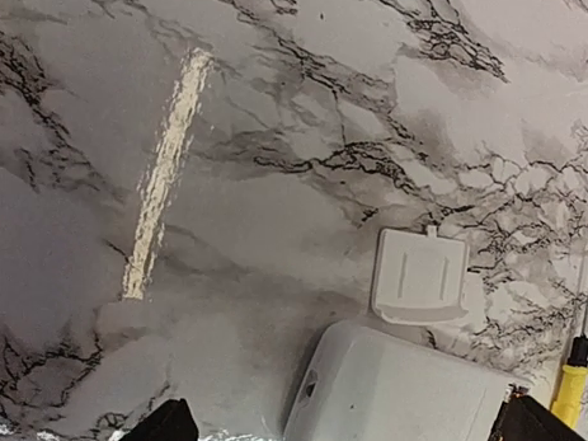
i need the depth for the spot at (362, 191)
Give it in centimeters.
Roughly 16 cm from the viewpoint.

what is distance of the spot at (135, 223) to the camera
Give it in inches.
I'd estimate 5 in.

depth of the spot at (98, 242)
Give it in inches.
About 5 in from the camera.

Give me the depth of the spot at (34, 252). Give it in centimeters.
Roughly 11 cm.

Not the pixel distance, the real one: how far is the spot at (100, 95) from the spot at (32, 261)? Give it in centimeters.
That's roughly 5 cm.

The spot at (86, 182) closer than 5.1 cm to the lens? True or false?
False.

